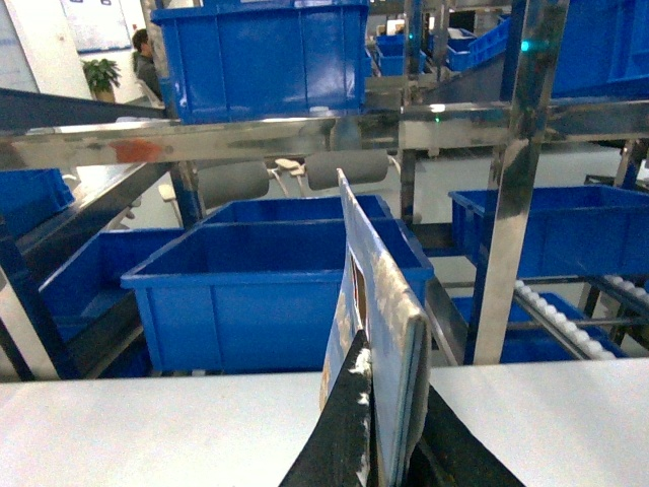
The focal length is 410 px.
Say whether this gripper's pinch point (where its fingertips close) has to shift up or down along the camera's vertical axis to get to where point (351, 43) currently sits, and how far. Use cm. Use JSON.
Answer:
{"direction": "up", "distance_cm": 36.2}

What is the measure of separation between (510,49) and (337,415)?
43.8 centimetres

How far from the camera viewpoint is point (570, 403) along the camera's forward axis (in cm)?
49.9

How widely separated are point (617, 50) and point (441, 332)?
533 millimetres

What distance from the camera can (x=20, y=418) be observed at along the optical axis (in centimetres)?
53.1

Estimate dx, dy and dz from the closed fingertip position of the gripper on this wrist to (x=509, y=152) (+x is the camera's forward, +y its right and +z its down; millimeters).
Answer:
(321, 173, -127)

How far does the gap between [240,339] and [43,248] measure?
1.183ft

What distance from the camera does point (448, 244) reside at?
125.8cm

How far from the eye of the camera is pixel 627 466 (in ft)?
1.413

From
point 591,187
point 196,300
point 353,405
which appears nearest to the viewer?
point 353,405

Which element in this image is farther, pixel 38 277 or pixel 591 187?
pixel 591 187

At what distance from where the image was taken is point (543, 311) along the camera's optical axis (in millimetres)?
818

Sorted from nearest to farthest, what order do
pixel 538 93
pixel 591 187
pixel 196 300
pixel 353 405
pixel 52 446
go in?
1. pixel 353 405
2. pixel 538 93
3. pixel 52 446
4. pixel 196 300
5. pixel 591 187

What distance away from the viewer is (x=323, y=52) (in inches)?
25.99

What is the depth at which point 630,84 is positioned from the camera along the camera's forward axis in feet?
1.395

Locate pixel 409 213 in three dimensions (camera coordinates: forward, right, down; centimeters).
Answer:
(120.9, 22.3, -11.7)

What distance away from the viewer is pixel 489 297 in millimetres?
511

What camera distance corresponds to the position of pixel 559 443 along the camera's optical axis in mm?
456

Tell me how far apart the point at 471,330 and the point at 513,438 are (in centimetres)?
14.6

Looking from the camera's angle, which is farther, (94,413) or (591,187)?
(591,187)

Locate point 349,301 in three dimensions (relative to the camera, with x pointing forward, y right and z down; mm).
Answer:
(149, 6, 18)

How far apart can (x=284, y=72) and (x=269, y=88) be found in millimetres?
37

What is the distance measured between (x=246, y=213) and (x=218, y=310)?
65.2 centimetres

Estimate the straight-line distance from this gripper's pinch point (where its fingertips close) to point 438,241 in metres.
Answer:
1.210

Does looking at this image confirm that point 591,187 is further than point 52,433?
Yes

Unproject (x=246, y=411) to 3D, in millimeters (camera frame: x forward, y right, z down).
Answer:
(520, -110, 202)

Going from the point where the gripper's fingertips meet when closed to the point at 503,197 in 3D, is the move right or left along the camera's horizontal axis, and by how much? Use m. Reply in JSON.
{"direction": "right", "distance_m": 0.176}
